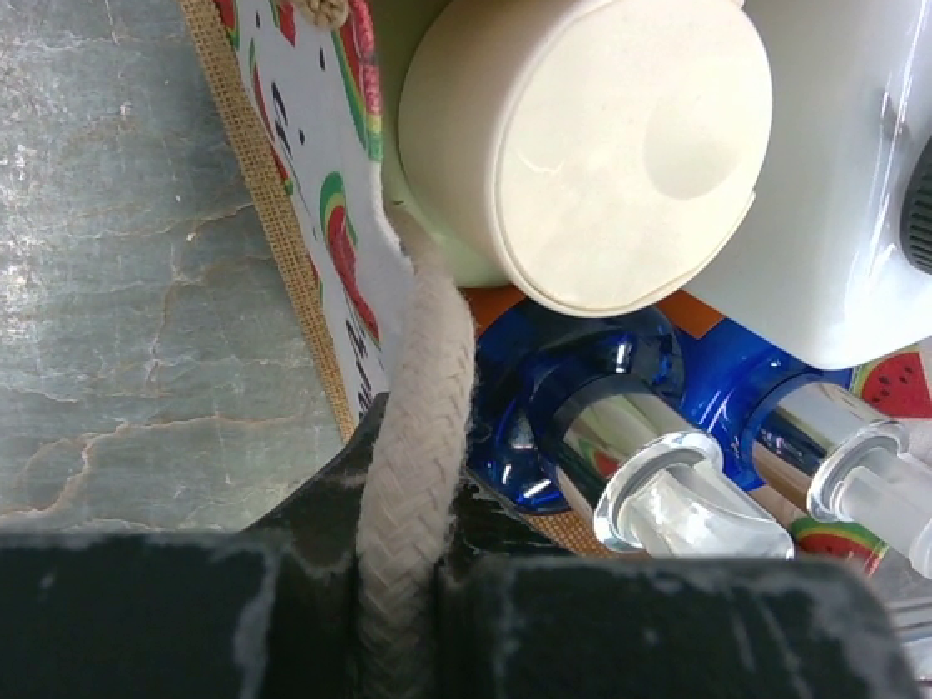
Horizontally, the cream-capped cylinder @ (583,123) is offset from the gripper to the right.
